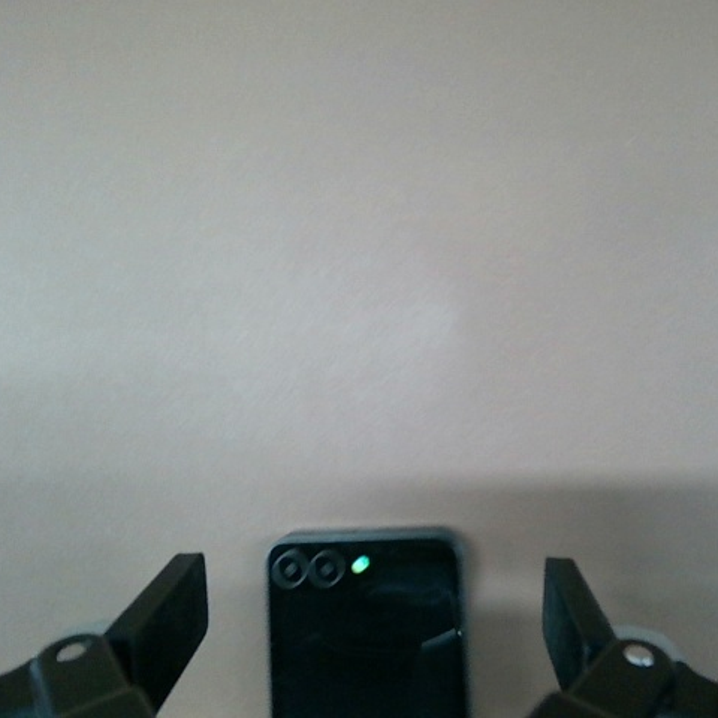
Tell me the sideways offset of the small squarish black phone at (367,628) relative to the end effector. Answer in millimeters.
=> left: 8 mm
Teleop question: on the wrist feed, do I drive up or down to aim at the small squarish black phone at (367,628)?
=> down
